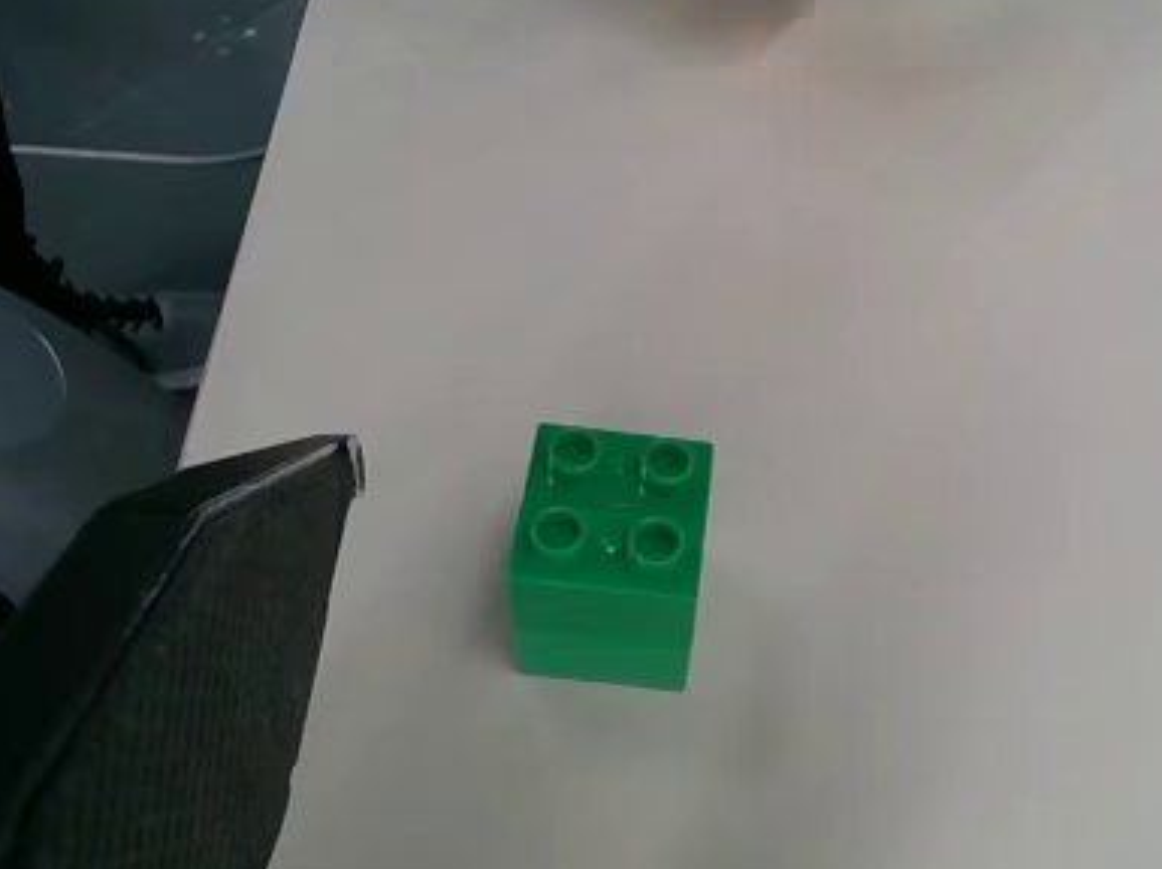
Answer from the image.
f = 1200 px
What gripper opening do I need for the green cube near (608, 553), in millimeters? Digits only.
29

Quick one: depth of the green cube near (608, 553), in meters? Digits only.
0.185

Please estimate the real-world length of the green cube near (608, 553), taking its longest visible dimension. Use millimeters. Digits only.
43

